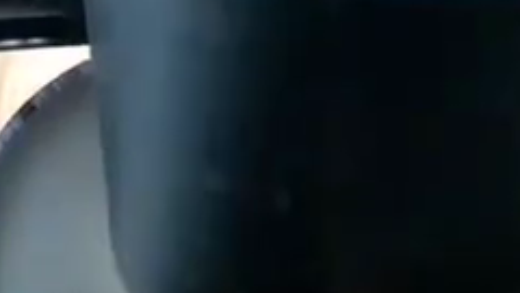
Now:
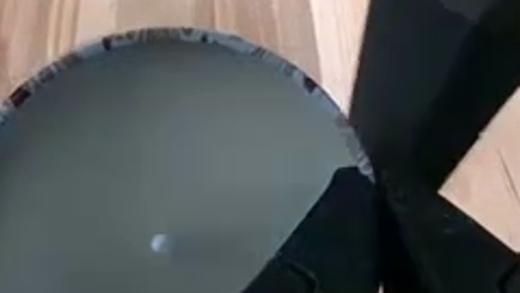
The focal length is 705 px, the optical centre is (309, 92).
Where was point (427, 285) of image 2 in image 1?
on the gripper
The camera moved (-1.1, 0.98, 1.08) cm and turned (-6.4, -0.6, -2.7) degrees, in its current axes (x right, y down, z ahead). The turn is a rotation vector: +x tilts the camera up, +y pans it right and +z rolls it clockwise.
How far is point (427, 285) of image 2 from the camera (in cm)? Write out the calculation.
Match in image 1: it moves with the camera, so can't triangulate
Estimated depth ~ 7.4 cm
